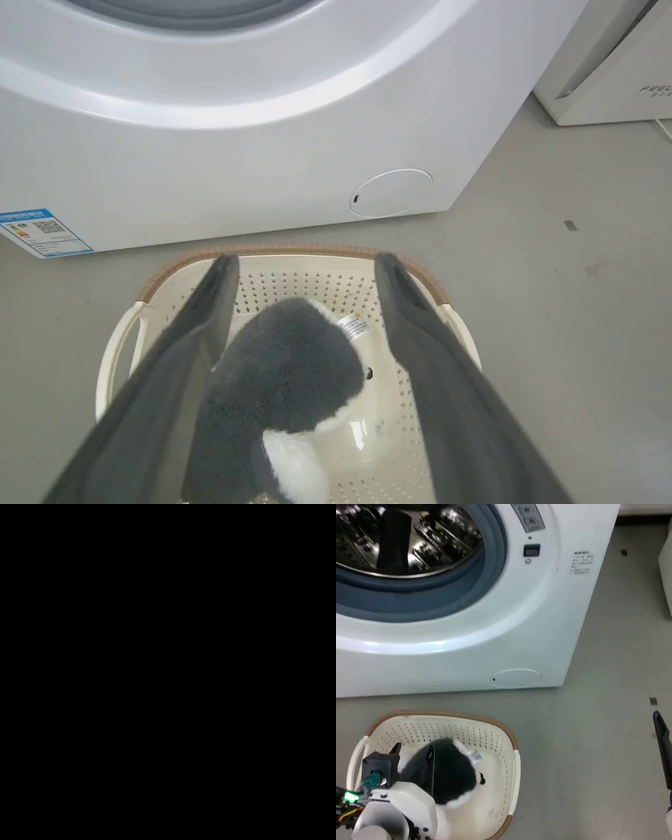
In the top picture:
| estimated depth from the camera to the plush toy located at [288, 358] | 0.33 meters |
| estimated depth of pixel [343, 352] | 0.35 meters |
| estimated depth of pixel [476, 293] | 0.52 meters |
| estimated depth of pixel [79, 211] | 0.38 meters |
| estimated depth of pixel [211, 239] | 0.50 meters |
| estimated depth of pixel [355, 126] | 0.35 meters |
